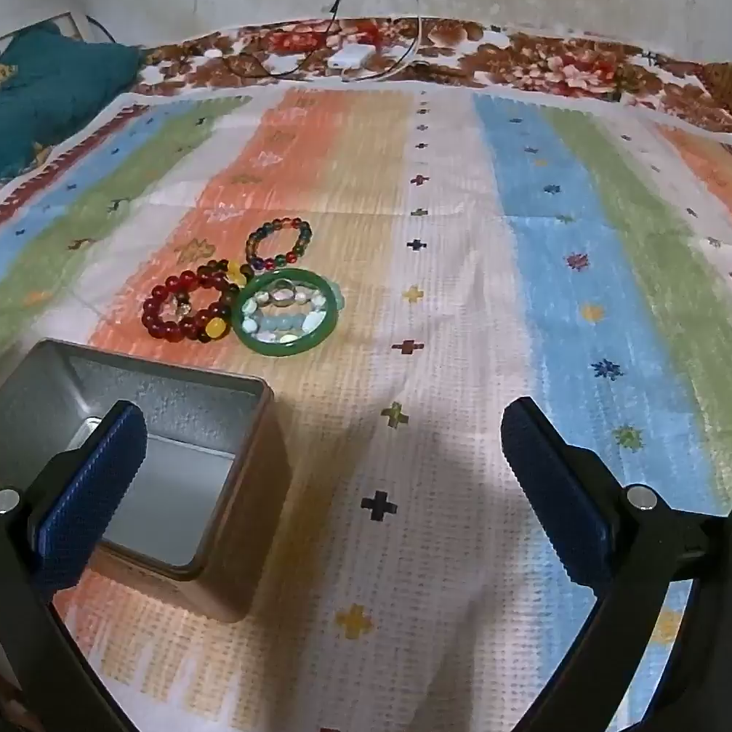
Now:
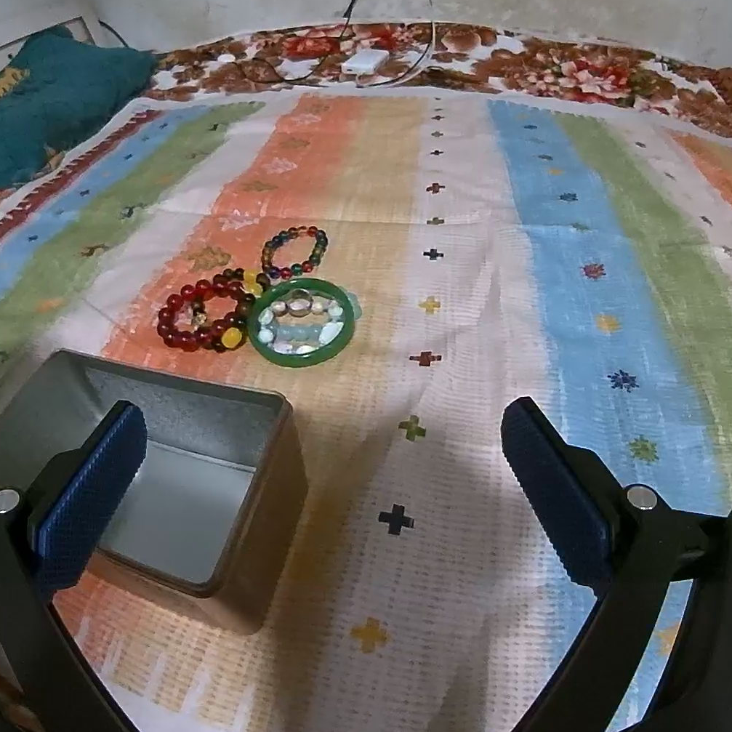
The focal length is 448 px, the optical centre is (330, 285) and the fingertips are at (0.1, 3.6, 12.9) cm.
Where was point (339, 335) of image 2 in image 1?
[322, 324]
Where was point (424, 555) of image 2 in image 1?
[408, 542]
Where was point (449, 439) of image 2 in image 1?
[432, 427]
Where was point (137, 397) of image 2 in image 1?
[125, 389]
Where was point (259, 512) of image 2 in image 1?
[242, 499]
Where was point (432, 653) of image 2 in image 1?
[418, 641]
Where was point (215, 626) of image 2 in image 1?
[200, 614]
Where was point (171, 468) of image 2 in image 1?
[155, 456]
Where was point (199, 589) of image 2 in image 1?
[180, 571]
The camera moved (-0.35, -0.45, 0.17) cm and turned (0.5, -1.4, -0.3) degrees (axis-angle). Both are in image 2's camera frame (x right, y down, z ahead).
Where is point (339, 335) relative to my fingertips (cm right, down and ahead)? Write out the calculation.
In image 1: (322, 324)
Lens distortion: small
Corrected for the turn = (322, 324) rotated by (-0.5, 1.4, 0.3) degrees = (333, 328)
Shift in y = 328 - 335 = -7 px, too small to triangulate
Estimated depth ≈ 29.4 cm
Right of the camera = (x - centre x) × depth / focal length = (339 - 330) × 29.4 / 448 = 0.6 cm
Down from the camera = (y - centre y) × depth / focal length = (335 - 285) × 29.4 / 448 = 3.3 cm
From the fingertips = (right, down, depth) - fingertips = (0.6, 3.3, 29.4) - (0.1, 3.6, 12.9) = (0.5, -0.3, 16.5) cm
Between the fingers? no
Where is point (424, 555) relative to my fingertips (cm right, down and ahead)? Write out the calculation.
In image 1: (408, 542)
Lens distortion: too large to triangulate
Estimated depth ≈ 17.7 cm
Right of the camera ≈ 4.3 cm
Down from the camera ≈ 12.5 cm
From the fingertips = (right, down, depth) - fingertips = (4.3, 12.5, 17.7) - (0.1, 3.6, 12.9) = (4.2, 8.9, 4.8) cm
Between the fingers? no
